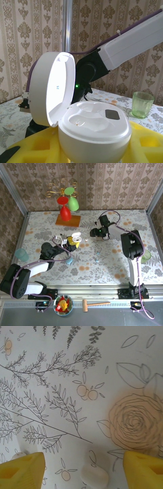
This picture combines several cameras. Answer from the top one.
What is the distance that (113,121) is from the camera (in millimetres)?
70

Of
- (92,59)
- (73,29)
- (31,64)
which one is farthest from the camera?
(73,29)

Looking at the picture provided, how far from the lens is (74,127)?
6.2 centimetres

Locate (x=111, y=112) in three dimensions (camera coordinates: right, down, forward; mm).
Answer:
(19, 20, 82)

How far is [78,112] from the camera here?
3.11 inches

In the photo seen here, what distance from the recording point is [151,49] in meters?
0.637

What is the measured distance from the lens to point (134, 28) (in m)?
0.266

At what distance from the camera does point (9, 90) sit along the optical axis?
611mm

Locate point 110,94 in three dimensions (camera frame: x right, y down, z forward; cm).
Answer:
(16.3, 7.4, 72.2)

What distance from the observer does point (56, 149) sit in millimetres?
59

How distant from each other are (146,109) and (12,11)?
661mm

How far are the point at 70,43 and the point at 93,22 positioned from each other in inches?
7.93

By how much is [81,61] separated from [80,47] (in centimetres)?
57.5

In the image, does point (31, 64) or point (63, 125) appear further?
point (31, 64)

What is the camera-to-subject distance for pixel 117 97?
2.275ft

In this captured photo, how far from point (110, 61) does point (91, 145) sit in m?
0.245

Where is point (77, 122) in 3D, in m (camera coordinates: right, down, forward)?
(-0.002, 0.021, 0.067)

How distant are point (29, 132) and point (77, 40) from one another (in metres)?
0.662

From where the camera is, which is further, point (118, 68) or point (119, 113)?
point (118, 68)

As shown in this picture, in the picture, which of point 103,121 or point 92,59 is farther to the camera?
point 92,59

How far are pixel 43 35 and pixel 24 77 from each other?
240 mm

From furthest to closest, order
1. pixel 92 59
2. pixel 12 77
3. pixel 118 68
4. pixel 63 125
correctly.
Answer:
1. pixel 118 68
2. pixel 12 77
3. pixel 92 59
4. pixel 63 125

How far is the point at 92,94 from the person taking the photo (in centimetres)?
70.9
